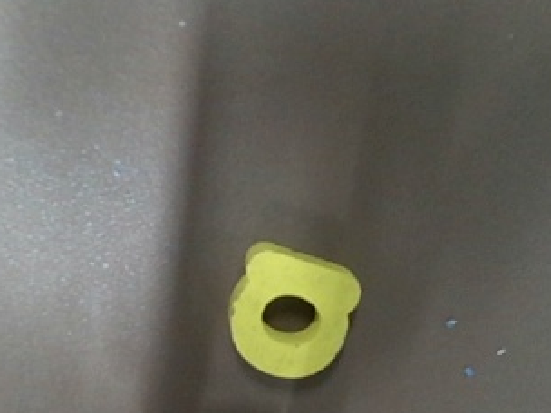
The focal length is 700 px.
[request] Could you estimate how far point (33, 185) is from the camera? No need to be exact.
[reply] 6 inches
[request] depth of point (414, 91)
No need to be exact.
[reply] 6 inches
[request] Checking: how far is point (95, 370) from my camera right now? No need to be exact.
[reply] 6 inches
